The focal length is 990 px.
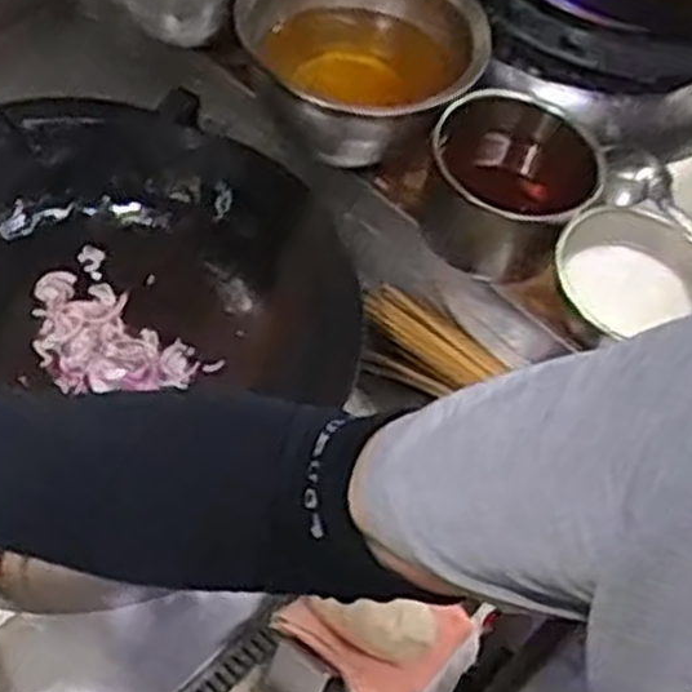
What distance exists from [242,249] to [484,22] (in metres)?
0.395

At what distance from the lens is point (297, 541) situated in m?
0.448

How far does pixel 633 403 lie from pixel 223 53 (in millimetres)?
960

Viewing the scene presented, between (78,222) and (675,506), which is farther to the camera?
(78,222)

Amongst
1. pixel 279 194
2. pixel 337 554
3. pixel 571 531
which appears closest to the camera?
pixel 571 531

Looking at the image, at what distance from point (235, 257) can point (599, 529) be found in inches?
26.54

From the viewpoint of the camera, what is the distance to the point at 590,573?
1.124 ft

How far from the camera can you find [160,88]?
123.3 cm

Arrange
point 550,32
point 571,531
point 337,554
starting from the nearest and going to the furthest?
point 571,531 < point 337,554 < point 550,32

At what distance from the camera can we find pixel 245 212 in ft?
3.135

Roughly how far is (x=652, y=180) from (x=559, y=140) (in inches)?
6.02

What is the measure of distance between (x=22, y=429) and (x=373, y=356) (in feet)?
1.931

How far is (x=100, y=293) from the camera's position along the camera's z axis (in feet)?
3.207

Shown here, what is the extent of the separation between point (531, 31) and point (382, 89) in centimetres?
17.7

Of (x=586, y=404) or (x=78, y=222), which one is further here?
(x=78, y=222)

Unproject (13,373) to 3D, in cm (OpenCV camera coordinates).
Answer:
(-31.5, 2.6, 91.2)

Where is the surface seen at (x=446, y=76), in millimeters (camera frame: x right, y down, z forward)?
(112, -310, 1179)

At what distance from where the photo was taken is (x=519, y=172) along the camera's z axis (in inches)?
43.56

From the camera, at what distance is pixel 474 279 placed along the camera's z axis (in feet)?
3.502

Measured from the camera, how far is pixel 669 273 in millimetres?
1058

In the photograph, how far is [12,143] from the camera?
3.205 ft

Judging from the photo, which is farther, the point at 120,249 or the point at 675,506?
the point at 120,249

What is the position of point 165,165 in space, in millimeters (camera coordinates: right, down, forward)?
(-182, -180, 987)
